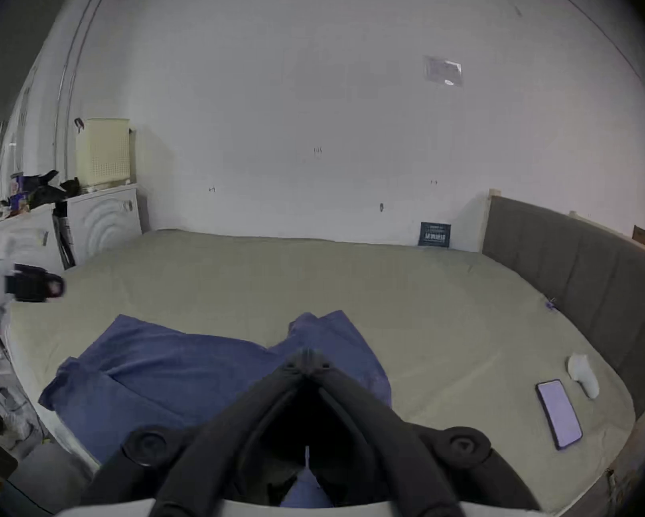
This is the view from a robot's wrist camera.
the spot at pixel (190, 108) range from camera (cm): 103.2
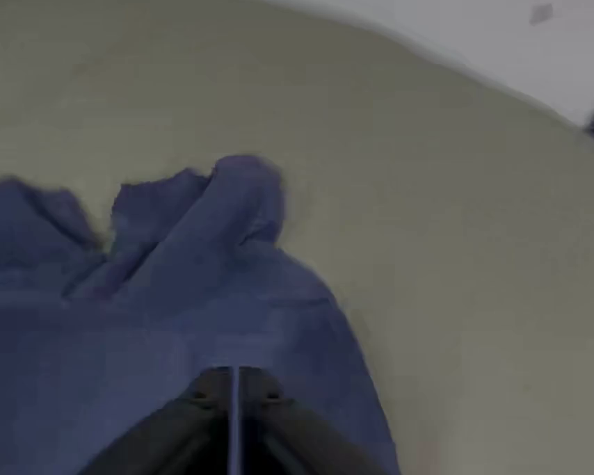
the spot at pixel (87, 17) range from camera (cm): 57.2
